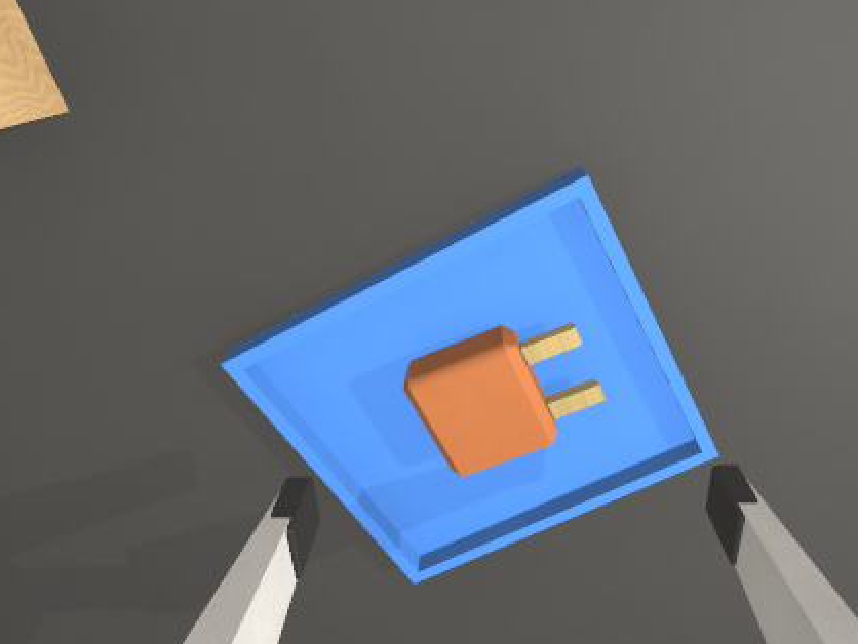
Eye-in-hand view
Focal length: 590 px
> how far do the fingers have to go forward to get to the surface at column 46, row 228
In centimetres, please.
3.2 centimetres along the approach axis.
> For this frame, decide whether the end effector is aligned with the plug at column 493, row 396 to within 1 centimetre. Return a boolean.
False
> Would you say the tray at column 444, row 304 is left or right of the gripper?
From what I can see, left.
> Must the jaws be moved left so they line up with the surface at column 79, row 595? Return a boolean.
True
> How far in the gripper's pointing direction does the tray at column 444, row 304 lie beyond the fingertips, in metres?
It's 0.033 metres.
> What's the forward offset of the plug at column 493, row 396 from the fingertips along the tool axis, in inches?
Roughly 0.7 inches ahead of the tips.
